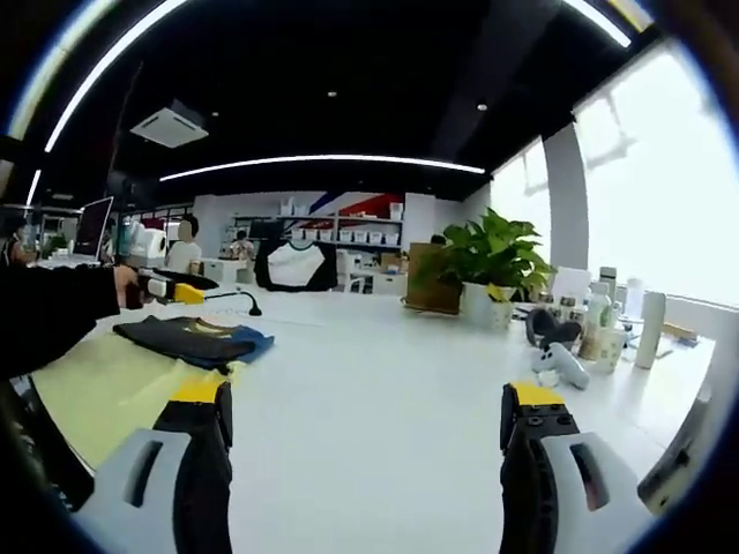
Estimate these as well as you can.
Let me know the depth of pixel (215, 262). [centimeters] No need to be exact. About 316 cm.
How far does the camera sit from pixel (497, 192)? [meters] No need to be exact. About 3.61 m.
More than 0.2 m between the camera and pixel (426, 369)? Yes.
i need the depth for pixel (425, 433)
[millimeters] About 213 mm.
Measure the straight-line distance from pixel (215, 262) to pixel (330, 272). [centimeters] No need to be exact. About 283 cm.
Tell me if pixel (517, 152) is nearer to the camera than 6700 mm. Yes.
